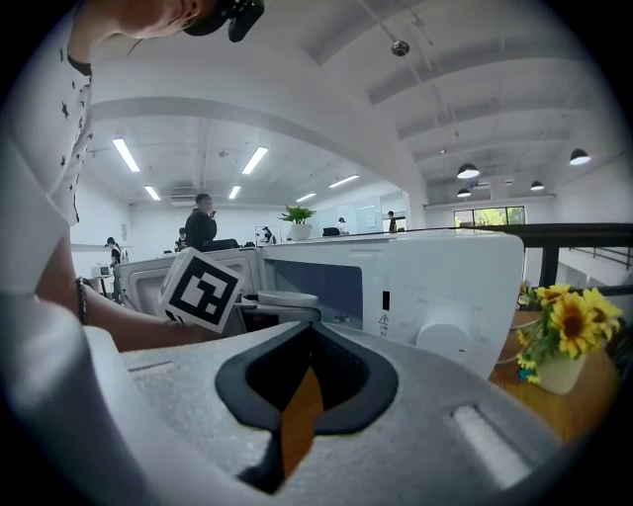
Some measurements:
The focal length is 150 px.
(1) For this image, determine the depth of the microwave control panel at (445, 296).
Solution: 0.08 metres
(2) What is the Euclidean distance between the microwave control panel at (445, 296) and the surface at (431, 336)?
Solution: 0.03 metres
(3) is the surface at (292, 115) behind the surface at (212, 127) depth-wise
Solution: no
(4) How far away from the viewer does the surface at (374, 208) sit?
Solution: 4.55 metres
